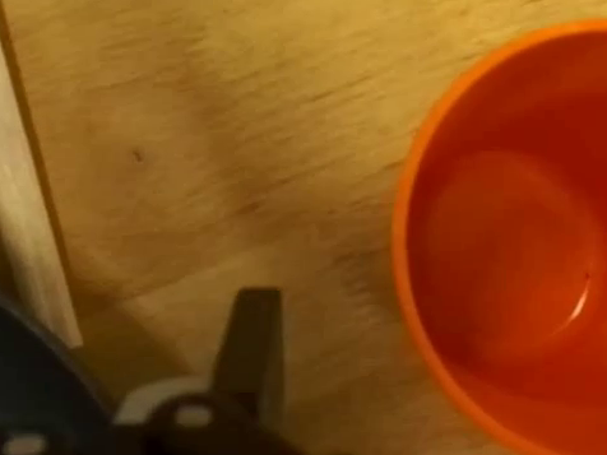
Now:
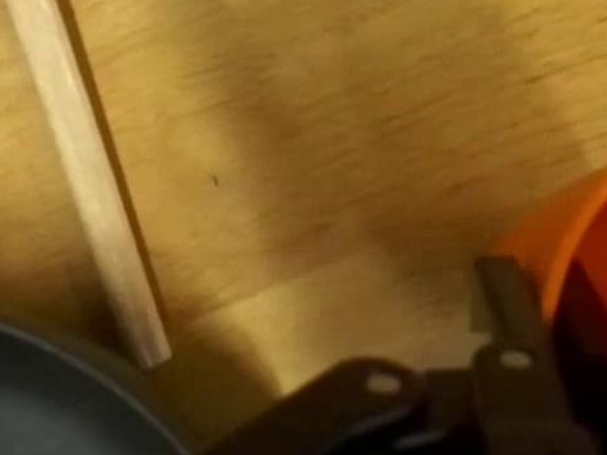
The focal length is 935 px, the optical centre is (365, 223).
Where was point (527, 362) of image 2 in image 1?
on the gripper
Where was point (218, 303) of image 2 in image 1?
[139, 288]
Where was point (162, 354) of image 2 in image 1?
[74, 341]
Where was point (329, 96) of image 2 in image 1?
[260, 71]
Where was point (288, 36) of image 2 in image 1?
[218, 10]
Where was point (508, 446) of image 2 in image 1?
on the gripper
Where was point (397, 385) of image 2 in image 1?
on the gripper
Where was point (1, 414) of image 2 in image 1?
out of view
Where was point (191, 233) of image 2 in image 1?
[110, 212]
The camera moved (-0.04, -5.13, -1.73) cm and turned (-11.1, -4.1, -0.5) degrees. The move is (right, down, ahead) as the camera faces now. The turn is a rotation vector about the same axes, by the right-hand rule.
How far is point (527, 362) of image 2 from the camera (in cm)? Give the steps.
Match in image 1: it moves with the camera, so can't triangulate
Depth by eye ≈ 12.8 cm
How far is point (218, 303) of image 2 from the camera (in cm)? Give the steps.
Match in image 1: (139, 288)
Lens distortion: small
Corrected for the turn = (139, 288) rotated by (11.1, 4.1, 0.5) degrees = (208, 105)
Disparity in y = 105 - 303 = -198 px
Pixels from centre = 105 - 223 = -118 px
Depth = (focal length · move down - pixels from centre · move ahead) / disparity = (935 · (-5.13) - (-118) · (-1.73)) / (-198) = (-4796.55 - 204.14) / (-198) = -5000.69 / (-198) = 25.3 cm
